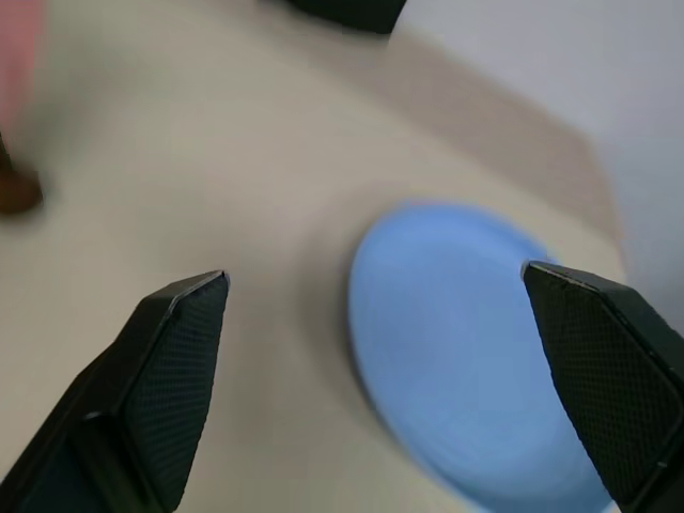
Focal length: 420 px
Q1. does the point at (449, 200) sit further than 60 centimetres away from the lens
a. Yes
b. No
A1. b

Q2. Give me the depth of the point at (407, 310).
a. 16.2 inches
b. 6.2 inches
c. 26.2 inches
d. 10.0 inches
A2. d

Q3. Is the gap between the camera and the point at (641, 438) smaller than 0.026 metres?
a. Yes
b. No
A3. b

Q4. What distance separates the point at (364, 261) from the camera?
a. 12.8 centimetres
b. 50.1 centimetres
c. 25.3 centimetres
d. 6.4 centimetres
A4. c

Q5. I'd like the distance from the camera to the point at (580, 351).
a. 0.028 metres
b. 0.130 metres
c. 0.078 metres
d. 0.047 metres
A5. c

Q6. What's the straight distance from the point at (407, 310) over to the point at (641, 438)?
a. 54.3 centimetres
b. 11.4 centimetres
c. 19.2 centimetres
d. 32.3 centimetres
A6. c

